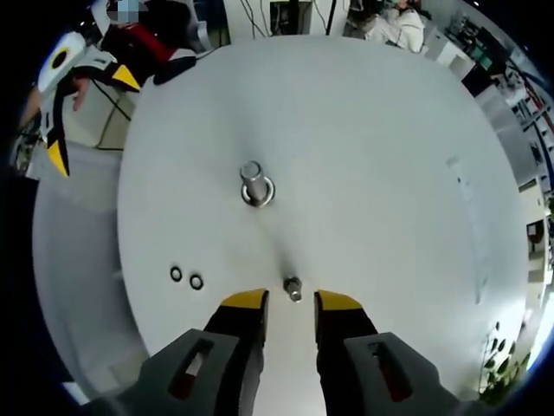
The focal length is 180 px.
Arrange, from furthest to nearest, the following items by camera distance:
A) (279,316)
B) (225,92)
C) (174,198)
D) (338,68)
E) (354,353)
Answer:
(338,68), (225,92), (174,198), (279,316), (354,353)

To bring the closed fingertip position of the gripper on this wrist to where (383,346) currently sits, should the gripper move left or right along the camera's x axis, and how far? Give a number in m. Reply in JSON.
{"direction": "right", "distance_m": 0.034}

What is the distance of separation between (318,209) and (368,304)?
0.129 metres

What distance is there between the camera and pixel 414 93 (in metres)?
0.268

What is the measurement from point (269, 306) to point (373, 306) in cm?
12.2

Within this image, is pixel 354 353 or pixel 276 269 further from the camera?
pixel 276 269

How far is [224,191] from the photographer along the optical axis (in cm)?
21.0

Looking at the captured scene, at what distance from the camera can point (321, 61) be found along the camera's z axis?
0.277 meters

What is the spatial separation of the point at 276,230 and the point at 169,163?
0.592 ft

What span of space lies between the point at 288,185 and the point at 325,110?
0.136m

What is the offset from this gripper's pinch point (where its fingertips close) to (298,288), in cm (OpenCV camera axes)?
(1.1, 1.5, 5.1)

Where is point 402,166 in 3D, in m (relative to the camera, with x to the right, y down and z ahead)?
(0.172, -0.066, 0.220)

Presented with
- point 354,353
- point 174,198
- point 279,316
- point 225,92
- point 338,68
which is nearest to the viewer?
point 354,353

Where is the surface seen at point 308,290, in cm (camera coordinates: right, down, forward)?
(2.7, 8.4, 18.4)

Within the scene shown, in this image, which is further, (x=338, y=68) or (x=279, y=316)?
(x=338, y=68)

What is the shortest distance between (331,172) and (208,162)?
0.157m

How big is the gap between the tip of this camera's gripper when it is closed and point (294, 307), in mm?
69

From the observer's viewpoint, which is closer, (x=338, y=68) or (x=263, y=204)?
(x=263, y=204)

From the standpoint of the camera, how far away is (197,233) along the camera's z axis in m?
0.198

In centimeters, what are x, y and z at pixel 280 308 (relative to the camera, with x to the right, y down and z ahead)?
(-0.4, 10.3, 18.0)

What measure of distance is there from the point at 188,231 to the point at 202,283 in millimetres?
63

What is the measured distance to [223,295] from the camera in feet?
0.598

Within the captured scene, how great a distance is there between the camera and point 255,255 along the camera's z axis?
19.3cm

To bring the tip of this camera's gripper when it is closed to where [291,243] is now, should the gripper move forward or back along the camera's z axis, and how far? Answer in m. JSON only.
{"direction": "forward", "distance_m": 0.071}

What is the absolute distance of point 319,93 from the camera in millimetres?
250

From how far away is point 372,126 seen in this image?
0.772ft

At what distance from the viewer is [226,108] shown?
0.241 meters
